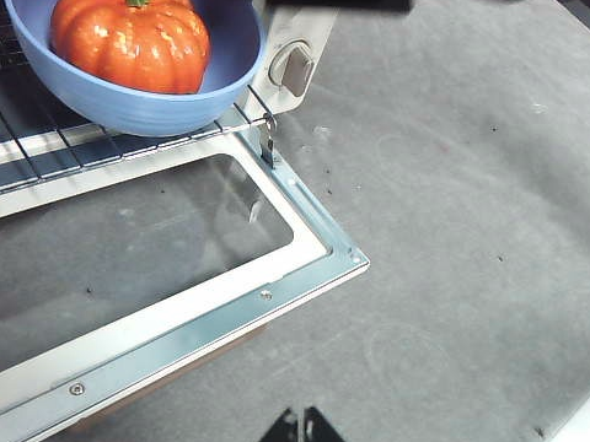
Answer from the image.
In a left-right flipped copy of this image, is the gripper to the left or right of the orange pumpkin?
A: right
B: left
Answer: B
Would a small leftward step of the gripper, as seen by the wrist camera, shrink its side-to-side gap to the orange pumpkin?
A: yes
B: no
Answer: A
